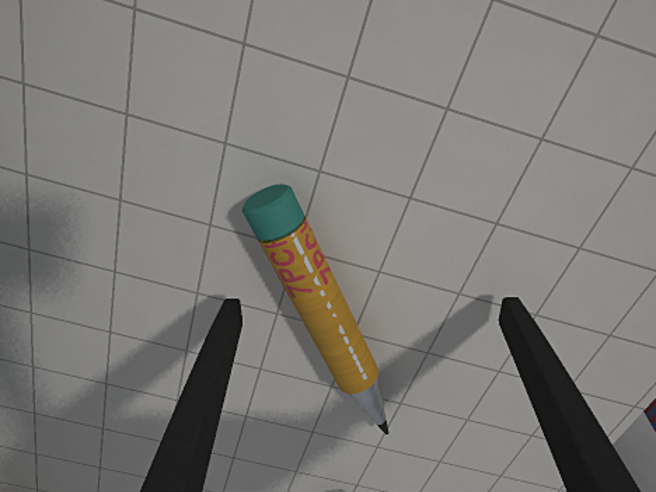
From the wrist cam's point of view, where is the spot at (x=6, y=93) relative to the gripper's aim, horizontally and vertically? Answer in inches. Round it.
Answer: 4 inches to the left; 3 inches up.
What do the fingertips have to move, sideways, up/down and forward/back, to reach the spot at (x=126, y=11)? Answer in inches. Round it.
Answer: 3 inches to the left; 3 inches up; 0 inches forward.
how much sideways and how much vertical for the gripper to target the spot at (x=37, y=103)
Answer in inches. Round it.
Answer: 4 inches to the left; 3 inches up.
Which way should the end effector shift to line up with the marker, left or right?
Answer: Left.
